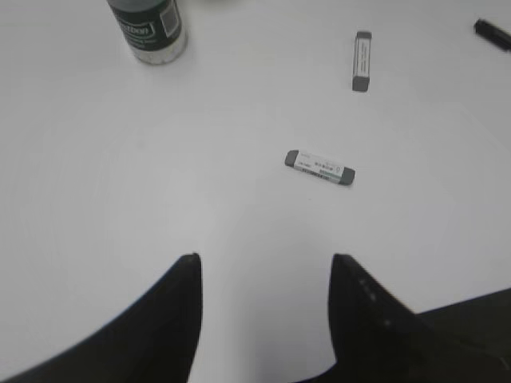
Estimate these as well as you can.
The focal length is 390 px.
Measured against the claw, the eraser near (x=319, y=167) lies right.
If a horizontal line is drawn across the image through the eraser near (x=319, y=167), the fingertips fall below it.
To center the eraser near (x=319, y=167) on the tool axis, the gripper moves 0.055m to the right and 0.046m down.
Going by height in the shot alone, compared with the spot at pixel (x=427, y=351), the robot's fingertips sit higher.
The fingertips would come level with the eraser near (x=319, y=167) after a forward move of 0.244m.
